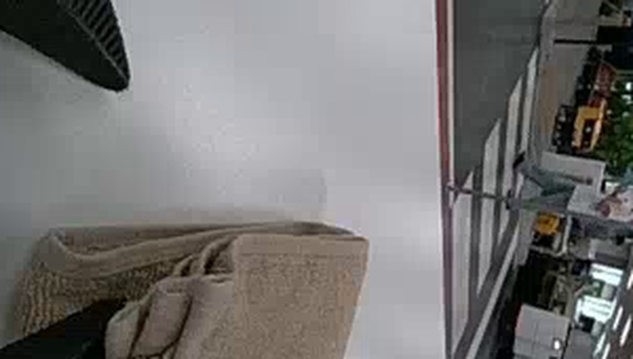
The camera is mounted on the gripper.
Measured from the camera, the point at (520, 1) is 442.4 centimetres away.
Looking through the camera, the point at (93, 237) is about 17.9 centimetres away.
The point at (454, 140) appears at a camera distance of 343.7 centimetres.
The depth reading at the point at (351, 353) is 43.0 centimetres.
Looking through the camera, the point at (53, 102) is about 15.7 centimetres away.
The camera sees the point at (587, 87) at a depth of 905.8 centimetres.
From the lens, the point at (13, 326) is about 16.0 centimetres away.
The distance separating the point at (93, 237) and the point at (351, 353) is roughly 31.3 centimetres.
